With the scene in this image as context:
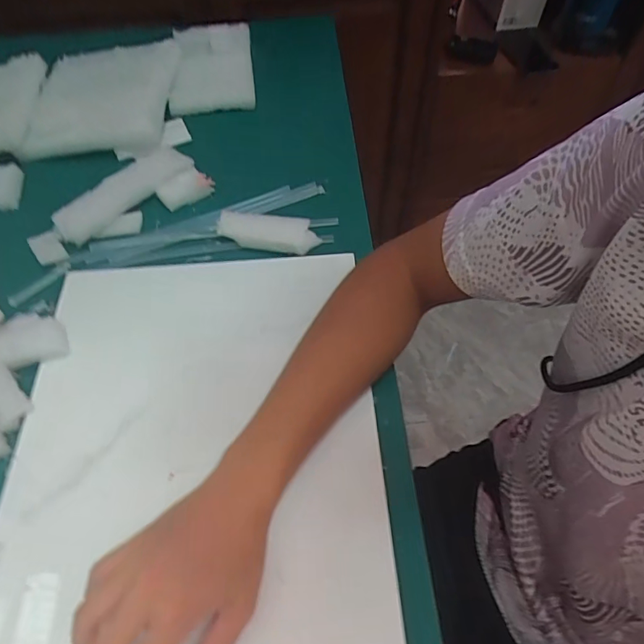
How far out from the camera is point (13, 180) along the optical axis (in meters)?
0.559

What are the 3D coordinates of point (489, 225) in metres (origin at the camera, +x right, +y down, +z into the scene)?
(0.113, -0.065, 0.311)

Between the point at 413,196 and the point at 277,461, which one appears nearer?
the point at 277,461

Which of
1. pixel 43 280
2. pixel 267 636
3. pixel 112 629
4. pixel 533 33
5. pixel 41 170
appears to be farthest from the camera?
pixel 533 33

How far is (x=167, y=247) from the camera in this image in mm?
503

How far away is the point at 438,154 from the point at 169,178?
786mm

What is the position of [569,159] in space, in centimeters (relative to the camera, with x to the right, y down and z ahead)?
(14.2, -9.3, 26.6)

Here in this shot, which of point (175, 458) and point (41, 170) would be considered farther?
point (41, 170)

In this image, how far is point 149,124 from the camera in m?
0.580

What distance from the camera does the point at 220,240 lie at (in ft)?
1.666

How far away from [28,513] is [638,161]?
45.7 cm

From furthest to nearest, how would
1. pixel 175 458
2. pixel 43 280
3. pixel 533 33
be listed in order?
pixel 533 33 > pixel 43 280 > pixel 175 458

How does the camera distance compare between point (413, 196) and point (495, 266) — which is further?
point (413, 196)

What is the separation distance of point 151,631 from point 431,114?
3.424ft

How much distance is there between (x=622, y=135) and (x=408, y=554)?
31.5 cm

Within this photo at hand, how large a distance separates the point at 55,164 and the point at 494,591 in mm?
693

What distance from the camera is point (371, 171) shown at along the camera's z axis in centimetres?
114.2

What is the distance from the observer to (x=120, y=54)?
0.656 metres

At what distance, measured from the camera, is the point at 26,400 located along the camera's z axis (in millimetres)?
398

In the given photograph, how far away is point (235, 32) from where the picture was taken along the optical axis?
71.1 centimetres

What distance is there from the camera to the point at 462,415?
3.879 ft

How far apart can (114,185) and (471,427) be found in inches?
38.92

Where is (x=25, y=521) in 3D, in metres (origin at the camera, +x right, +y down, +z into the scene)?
(-0.223, 0.150, 0.348)
